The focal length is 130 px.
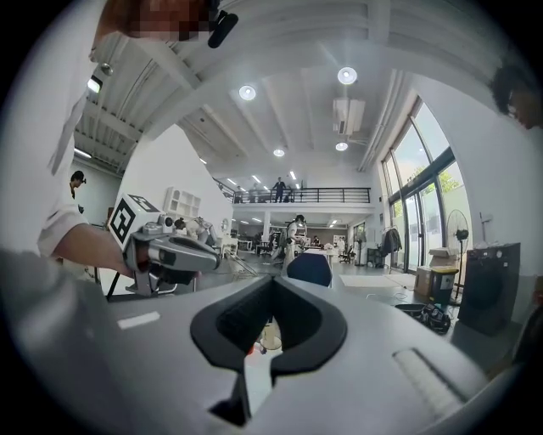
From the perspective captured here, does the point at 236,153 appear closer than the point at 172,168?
No

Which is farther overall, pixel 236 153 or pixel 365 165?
pixel 236 153

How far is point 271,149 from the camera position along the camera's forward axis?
7.040 meters

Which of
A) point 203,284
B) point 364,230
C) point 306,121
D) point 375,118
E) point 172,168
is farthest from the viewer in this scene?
point 364,230

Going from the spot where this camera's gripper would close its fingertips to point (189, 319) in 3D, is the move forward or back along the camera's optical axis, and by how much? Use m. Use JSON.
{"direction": "back", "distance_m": 0.063}

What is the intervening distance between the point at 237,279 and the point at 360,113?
20.379ft

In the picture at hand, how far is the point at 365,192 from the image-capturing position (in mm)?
5566

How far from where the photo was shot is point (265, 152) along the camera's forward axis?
24.014ft

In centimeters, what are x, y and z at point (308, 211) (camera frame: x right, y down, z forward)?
(162.1, -15.8, 614.2)

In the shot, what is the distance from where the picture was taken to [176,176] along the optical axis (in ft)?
9.619

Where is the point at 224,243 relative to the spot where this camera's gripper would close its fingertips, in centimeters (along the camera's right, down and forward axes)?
(-192.1, 104.8, 447.6)

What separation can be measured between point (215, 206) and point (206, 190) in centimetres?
68.6

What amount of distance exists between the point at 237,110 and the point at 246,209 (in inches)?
197.74

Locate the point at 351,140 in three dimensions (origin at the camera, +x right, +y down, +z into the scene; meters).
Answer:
(3.301, -3.190, 4.597)

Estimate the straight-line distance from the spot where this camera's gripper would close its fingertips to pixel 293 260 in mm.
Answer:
1288

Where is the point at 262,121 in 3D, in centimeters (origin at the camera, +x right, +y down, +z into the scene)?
(-61.0, -441.5, 531.5)

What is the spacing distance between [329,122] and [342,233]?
6.388m

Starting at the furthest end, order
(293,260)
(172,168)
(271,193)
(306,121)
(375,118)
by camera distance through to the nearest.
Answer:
(271,193), (306,121), (375,118), (172,168), (293,260)

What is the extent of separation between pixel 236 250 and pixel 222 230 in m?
1.037

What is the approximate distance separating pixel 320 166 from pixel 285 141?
91.75 inches

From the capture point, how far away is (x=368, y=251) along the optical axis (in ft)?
15.603

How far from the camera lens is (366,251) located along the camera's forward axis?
4.837 metres

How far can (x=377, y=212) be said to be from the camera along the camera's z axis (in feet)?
15.356

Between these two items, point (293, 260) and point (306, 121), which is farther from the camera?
point (306, 121)

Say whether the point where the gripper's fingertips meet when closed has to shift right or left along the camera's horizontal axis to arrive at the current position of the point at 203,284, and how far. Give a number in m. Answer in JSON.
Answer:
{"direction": "left", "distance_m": 1.282}

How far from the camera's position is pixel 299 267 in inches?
48.92
